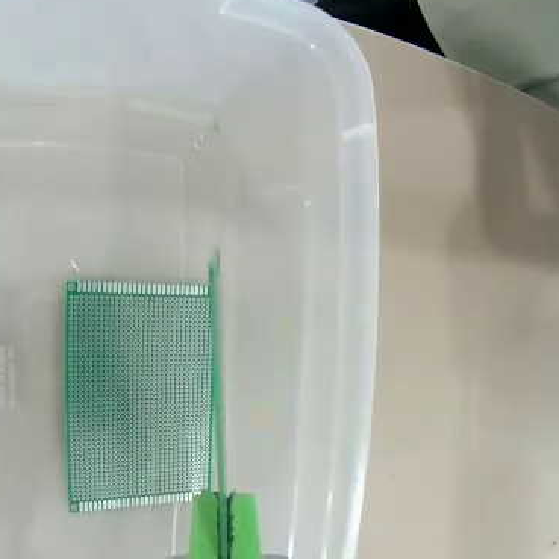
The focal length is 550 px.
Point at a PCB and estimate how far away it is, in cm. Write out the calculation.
Location: (140, 396)
Edge pixels: (138, 282), (138, 506)
Span in the image = 506 - 282 = 224 px
Real span: about 12.0 cm
Depth = focal length * real span / span in the image = 550 * 12.0 / 224 = 29.5 cm
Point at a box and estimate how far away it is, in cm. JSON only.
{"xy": [347, 231], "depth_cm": 21.2}
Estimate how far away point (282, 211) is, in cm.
26.4
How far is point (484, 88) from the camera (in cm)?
35.2
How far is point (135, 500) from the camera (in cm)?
28.7
